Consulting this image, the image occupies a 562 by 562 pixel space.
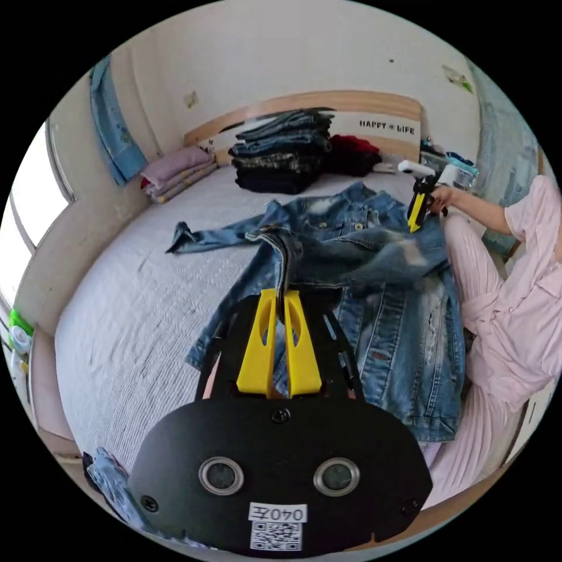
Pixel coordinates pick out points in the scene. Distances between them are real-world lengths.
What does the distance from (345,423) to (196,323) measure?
40.4cm

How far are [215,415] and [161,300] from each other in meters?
0.538

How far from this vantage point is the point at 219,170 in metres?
1.409

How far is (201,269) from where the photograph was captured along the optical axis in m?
0.488

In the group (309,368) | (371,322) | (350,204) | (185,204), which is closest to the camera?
(309,368)

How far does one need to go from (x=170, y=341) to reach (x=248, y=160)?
2.791 feet

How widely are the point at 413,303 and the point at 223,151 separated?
1950 millimetres

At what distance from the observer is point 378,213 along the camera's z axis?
18.70 inches

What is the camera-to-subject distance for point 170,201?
1165mm

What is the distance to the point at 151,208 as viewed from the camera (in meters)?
1.238

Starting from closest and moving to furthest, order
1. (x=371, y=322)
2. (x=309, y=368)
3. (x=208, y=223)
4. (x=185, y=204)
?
(x=309, y=368), (x=371, y=322), (x=208, y=223), (x=185, y=204)

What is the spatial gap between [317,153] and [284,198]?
0.956 feet

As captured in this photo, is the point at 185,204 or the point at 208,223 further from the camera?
the point at 185,204

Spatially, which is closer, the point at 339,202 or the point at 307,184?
the point at 339,202

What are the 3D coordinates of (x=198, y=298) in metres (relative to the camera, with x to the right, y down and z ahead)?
(-0.234, 0.036, 0.415)

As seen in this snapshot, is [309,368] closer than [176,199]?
Yes

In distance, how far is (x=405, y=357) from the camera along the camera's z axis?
0.221 m

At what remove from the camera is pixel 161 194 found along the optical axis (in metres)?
1.106

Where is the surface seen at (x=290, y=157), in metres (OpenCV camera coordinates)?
(0.030, -0.577, 0.609)

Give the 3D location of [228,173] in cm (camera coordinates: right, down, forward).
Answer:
(-50.8, -101.4, 124.1)

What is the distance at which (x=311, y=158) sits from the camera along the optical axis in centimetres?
65.8

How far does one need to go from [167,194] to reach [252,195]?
1.018 m

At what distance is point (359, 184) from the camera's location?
1.781ft
